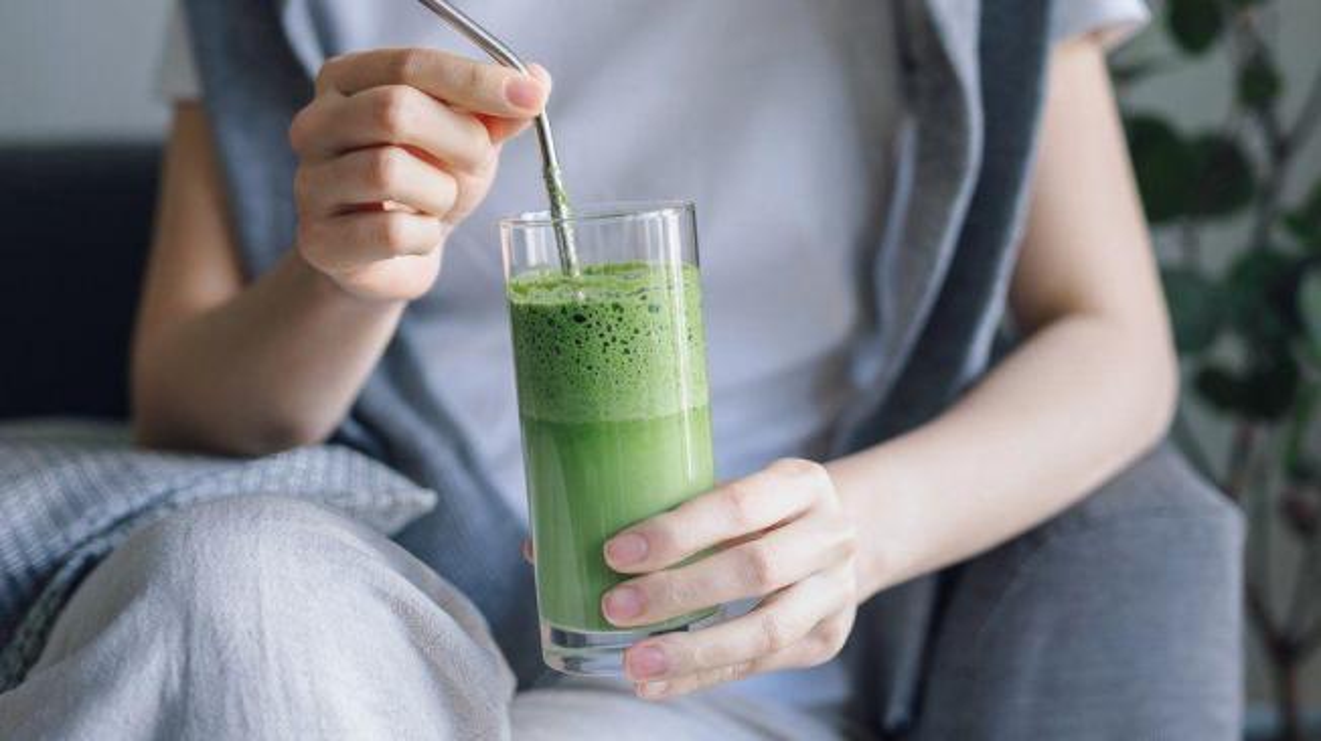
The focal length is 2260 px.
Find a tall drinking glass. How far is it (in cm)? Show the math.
Pixel: (606, 401)
Edges: (590, 673), (614, 207)
Size in the image = √((614 - 590)² + (673 - 207)²) = 467 px
Physical size ≈ 14.8 cm
Distance from the camera = focal length · physical size / size in the image = 2260 · 14.8 / 467 = 71.6 cm
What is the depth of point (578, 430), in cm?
71.8
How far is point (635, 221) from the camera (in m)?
0.703
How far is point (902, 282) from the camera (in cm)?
95.8
